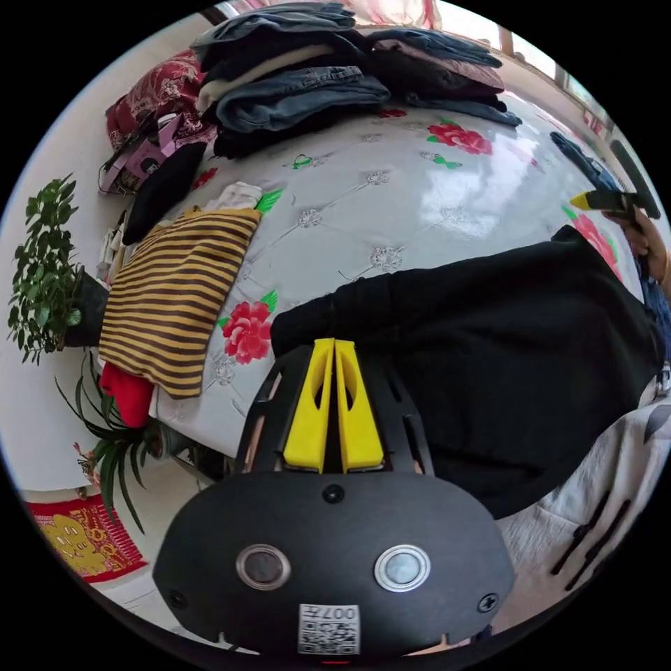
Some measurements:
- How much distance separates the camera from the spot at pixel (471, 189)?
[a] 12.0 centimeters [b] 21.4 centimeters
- [b] 21.4 centimeters
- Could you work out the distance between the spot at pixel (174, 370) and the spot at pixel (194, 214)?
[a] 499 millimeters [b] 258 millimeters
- [b] 258 millimeters
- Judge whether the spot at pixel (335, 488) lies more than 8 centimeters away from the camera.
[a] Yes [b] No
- [b] No
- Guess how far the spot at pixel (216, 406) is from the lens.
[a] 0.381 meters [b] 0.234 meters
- [b] 0.234 meters
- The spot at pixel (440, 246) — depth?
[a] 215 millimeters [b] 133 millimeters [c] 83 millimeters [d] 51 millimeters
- [a] 215 millimeters
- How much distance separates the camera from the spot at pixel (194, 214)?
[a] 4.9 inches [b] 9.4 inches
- [b] 9.4 inches
